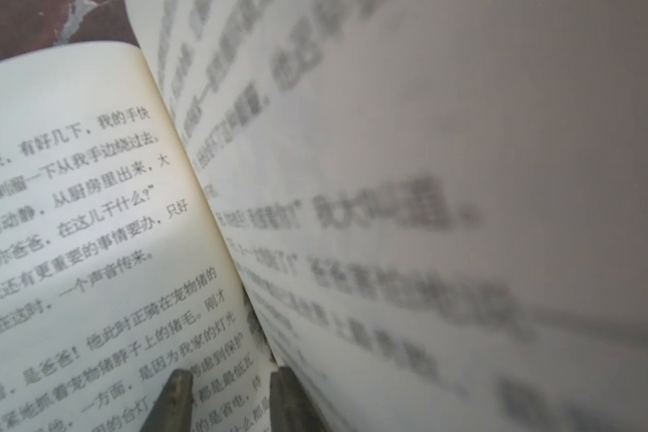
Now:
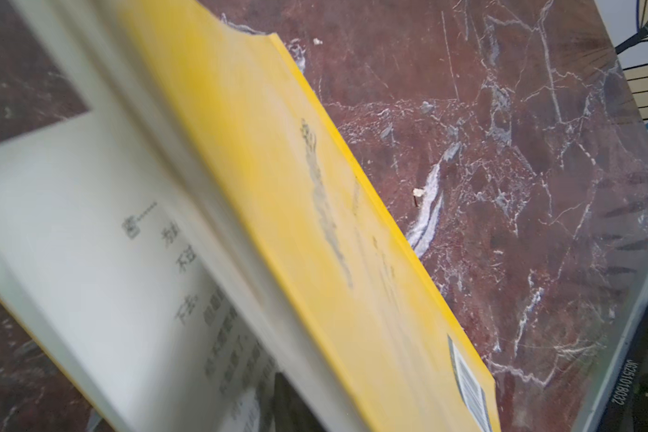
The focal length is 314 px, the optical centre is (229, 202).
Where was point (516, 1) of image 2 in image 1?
out of view
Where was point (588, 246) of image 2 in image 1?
out of view
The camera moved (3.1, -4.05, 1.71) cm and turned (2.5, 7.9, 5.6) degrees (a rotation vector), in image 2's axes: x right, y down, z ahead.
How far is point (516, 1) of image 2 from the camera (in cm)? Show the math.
In image 1: out of view, so can't triangulate
Estimated depth ≈ 26.3 cm
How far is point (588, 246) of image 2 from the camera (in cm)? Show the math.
In image 1: out of view, so can't triangulate
Estimated depth ≈ 25.9 cm
